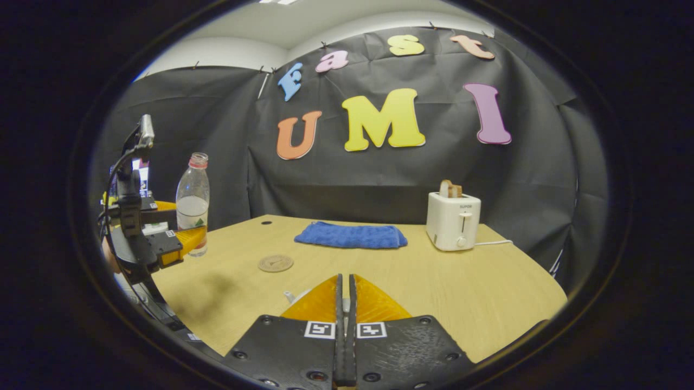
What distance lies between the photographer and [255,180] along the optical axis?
1.245 meters

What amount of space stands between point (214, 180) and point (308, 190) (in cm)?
76.1

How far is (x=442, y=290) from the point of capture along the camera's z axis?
0.273m

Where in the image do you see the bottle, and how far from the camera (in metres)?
(192, 206), 0.186 metres

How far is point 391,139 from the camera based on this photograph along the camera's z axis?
0.701 meters

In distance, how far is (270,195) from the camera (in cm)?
117.3

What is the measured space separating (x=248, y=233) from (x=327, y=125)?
0.741 meters

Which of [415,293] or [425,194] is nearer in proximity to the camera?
[415,293]

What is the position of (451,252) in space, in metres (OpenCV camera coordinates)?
(0.302, 0.128, 0.433)

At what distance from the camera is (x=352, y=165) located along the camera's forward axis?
2.703 ft

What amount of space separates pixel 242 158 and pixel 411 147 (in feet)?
4.077

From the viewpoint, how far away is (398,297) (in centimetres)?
27.5

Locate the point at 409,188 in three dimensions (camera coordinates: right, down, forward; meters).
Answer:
(0.269, -0.117, 0.714)

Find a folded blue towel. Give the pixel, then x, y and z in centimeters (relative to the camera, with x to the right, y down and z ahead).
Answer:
(350,236), at (1.7, 8.7, 57.2)

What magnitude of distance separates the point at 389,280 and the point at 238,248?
1.567ft

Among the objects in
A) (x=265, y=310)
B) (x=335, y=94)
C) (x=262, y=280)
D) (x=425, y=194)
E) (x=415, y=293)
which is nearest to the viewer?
(x=265, y=310)

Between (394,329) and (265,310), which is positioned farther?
(265,310)

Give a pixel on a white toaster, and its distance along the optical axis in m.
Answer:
(452, 221), 0.417 m

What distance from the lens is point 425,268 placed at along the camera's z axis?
1.210ft

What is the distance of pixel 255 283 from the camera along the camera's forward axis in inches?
12.38
